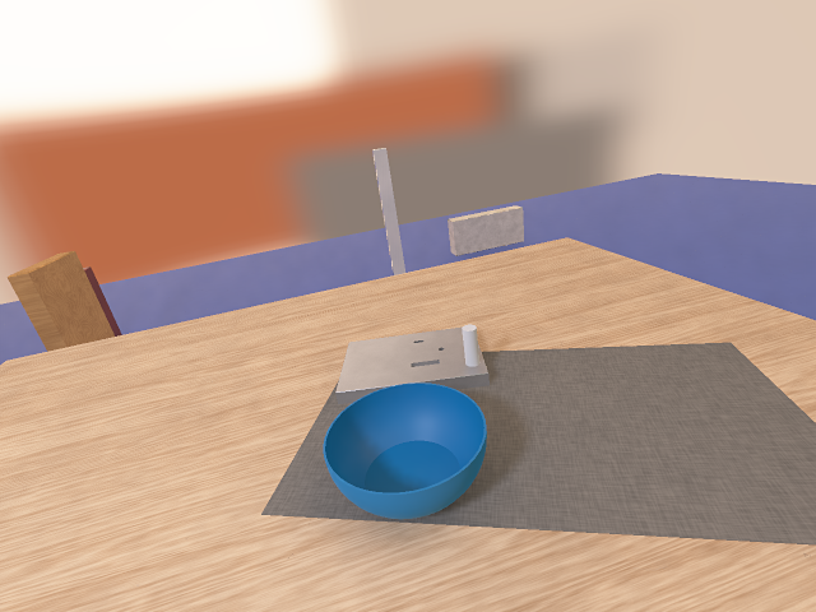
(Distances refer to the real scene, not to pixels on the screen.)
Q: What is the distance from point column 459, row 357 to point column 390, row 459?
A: 0.153 m
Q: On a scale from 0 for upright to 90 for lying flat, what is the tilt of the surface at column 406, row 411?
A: 26 deg
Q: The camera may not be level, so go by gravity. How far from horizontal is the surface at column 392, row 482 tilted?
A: 0 deg
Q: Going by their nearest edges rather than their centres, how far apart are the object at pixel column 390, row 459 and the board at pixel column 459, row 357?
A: 0.056 m
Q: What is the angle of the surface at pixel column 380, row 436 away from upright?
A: 41 deg
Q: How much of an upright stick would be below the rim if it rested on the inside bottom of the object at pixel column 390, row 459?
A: 0.045 m
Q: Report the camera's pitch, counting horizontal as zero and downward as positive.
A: 23 deg
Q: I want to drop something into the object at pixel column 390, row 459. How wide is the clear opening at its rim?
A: 0.120 m
